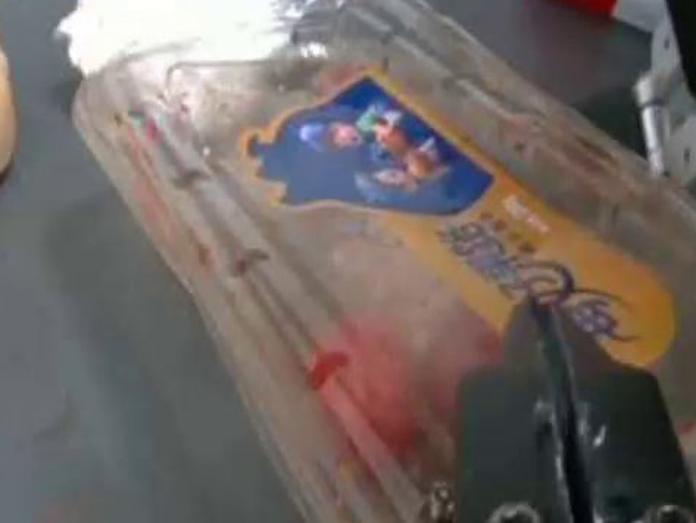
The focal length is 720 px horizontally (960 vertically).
Depth estimate for pixel [106, 333], please. Answer in a sentence.
In camera coordinates, pixel [106, 333] has a depth of 8.0 inches.
Depth estimate for pixel [328, 425], please. Answer in a sentence.
In camera coordinates, pixel [328, 425] has a depth of 6.6 inches.
Depth estimate for pixel [562, 47], please. Answer in a sentence.
In camera coordinates, pixel [562, 47] has a depth of 13.0 inches.
Depth estimate for pixel [265, 417], please. Answer in a sentence.
In camera coordinates, pixel [265, 417] has a depth of 6.8 inches.
